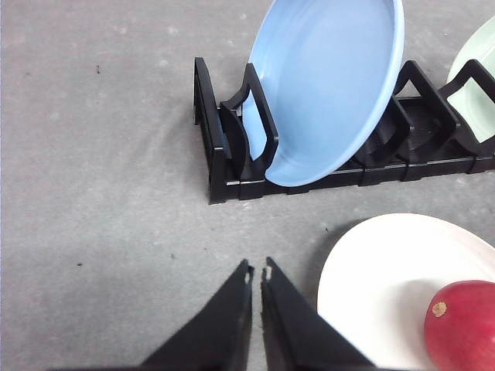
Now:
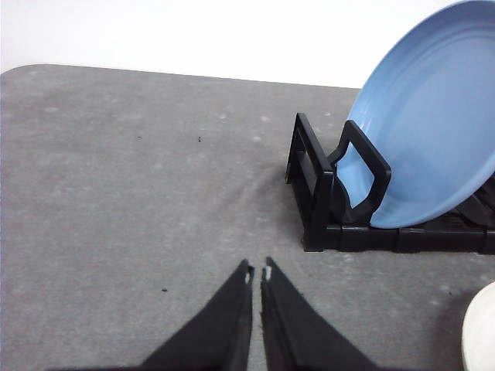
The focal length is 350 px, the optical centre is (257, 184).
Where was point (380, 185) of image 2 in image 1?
[270, 149]
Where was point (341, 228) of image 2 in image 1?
[239, 183]
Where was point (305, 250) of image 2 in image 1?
[209, 203]
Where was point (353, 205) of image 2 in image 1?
[252, 155]
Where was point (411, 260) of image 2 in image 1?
[301, 200]
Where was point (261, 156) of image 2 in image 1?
[169, 89]
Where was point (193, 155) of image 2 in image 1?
[93, 95]
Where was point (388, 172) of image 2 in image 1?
[276, 138]
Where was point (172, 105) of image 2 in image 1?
[61, 17]
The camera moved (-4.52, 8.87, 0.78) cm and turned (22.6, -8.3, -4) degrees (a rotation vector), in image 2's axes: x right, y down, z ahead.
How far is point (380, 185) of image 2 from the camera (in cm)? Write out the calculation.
Match in image 1: (270, 149)
Lens distortion: small
Corrected for the turn = (270, 149) rotated by (-22.6, 8.3, 4) degrees = (321, 294)
Shift in y = 294 - 185 = 109 px
Pixels from centre = 294 - 184 = 110 px
Depth = (focal length * move down - pixels from centre * move ahead) / shift = (350 * 8.87 - 110 * 0.78) / 109 = (3104.5 - 85.8) / 109 = 3018.7 / 109 = 27.7 cm
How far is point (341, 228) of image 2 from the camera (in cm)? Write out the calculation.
Match in image 1: (239, 183)
Lens distortion: small
Corrected for the turn = (239, 183) rotated by (-22.6, 8.3, 4) degrees = (286, 329)
Shift in y = 329 - 228 = 101 px
Pixels from centre = 329 - 184 = 145 px
Depth = (focal length * move down - pixels from centre * move ahead) / shift = (350 * 8.87 - 145 * 0.78) / 101 = (3104.5 - 113.1) / 101 = 2991.4 / 101 = 29.6 cm
